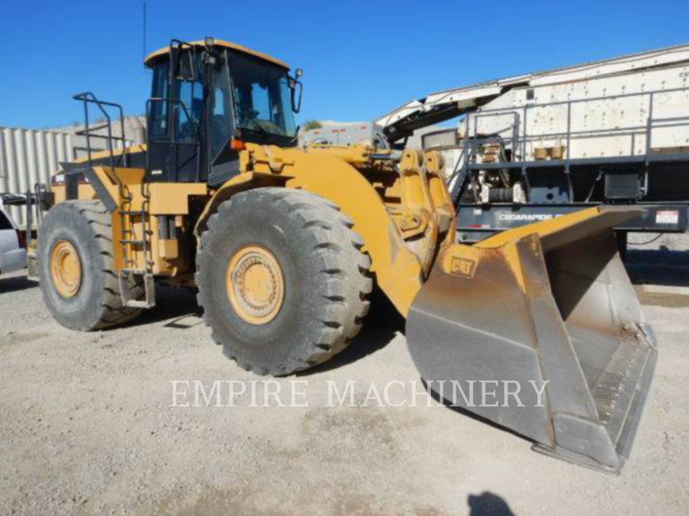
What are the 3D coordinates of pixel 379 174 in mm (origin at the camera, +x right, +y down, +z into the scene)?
(368, -882, 5316)

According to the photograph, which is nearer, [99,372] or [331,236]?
[331,236]

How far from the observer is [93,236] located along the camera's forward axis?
517cm

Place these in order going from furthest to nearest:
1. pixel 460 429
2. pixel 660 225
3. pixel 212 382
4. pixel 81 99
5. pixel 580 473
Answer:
1. pixel 660 225
2. pixel 81 99
3. pixel 212 382
4. pixel 460 429
5. pixel 580 473

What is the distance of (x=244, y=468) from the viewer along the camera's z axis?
2766mm

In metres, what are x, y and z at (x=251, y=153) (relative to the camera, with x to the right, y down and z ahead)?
(-0.78, -0.88, 4.26)

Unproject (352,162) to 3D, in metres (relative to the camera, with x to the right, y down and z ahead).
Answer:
(0.08, -0.91, 4.81)

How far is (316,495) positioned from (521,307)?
59.0 inches

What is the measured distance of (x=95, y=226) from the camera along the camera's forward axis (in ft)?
17.0

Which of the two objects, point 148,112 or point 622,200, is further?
point 622,200

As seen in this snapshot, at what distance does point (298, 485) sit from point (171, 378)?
1.89 metres

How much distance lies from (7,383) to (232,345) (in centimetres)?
182

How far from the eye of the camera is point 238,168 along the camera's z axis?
468 centimetres

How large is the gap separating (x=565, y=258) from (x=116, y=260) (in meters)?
4.28

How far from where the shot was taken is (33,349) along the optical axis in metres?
4.95

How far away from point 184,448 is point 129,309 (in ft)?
9.50

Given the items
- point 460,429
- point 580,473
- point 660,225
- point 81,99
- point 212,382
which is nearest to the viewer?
point 580,473

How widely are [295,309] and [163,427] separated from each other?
1.15 meters

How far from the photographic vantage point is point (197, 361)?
175 inches

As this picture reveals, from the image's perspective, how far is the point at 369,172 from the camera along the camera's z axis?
5195mm

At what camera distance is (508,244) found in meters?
2.98

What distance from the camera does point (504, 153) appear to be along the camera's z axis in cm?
870

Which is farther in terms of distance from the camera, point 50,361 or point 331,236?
point 50,361
